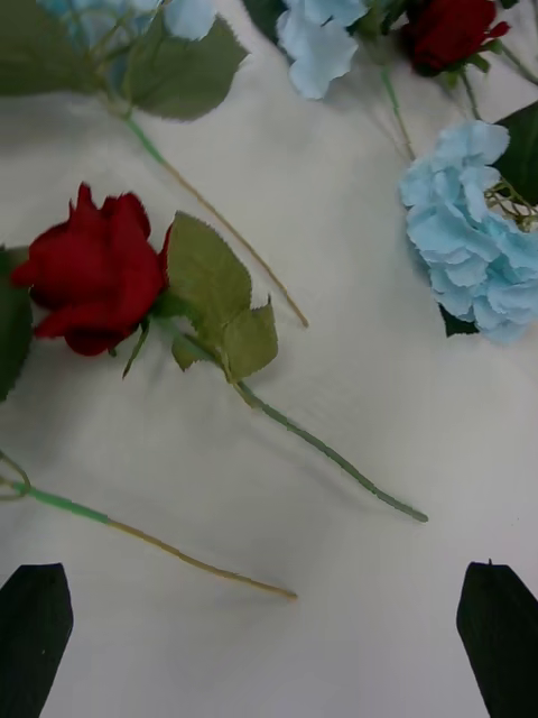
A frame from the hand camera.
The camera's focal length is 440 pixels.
the red flower @ (96, 269) camera distance (m): 0.206
farther from viewpoint point (426, 504) vs point (300, 640): point (426, 504)
the red flower @ (96, 269) to point (197, 460) dist (m): 0.125
dist point (146, 579) to point (426, 504) (m): 0.206
sensor-to-point (363, 422) distance (m): 0.319
